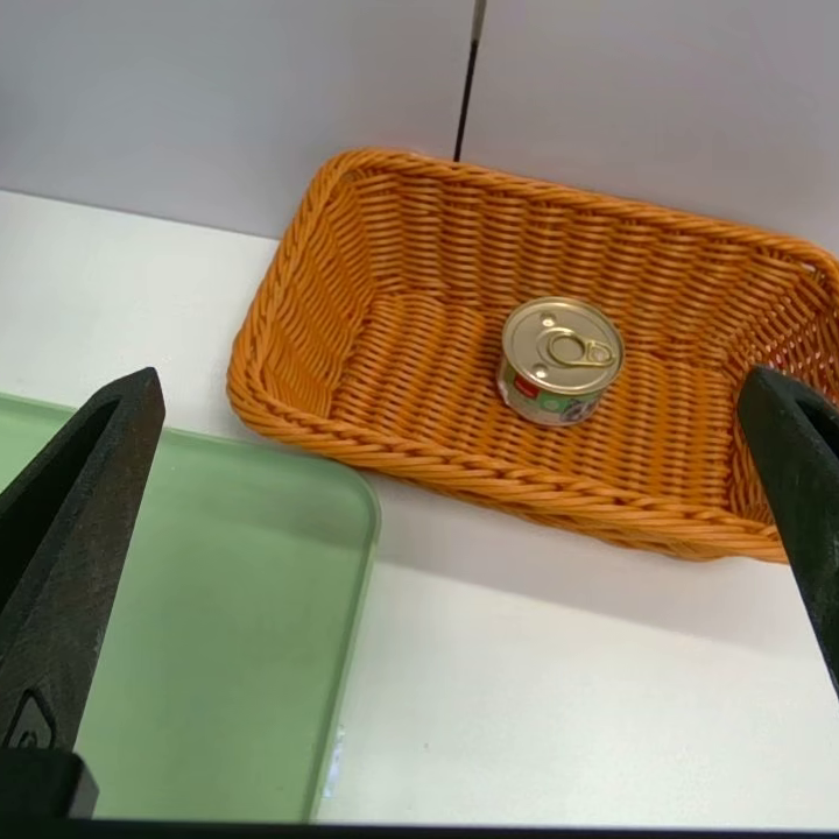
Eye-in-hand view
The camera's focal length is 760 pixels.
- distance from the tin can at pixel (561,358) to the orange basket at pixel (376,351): 108 millimetres
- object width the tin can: 65 millimetres
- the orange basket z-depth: 450 millimetres
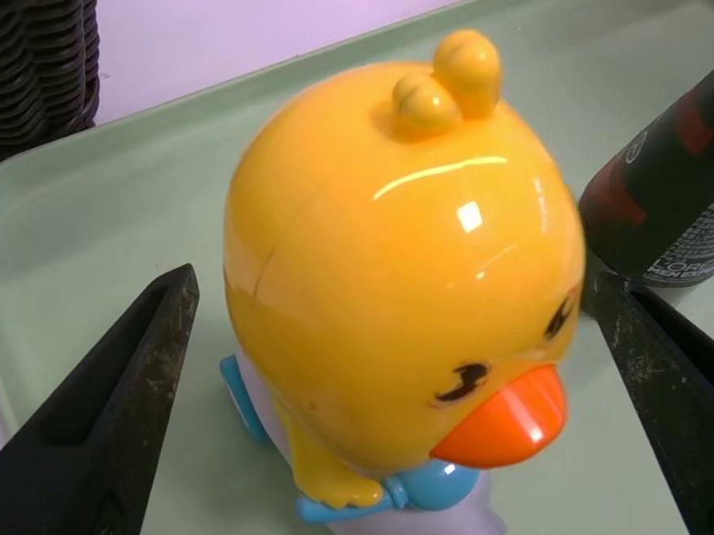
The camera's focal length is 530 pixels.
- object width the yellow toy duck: 47 millimetres
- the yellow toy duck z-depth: 57 millimetres
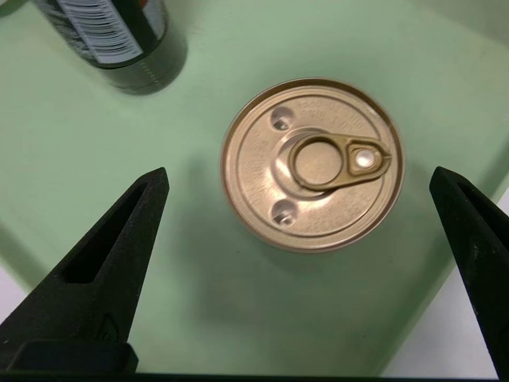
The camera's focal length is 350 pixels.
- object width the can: 66 millimetres
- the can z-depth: 124 millimetres
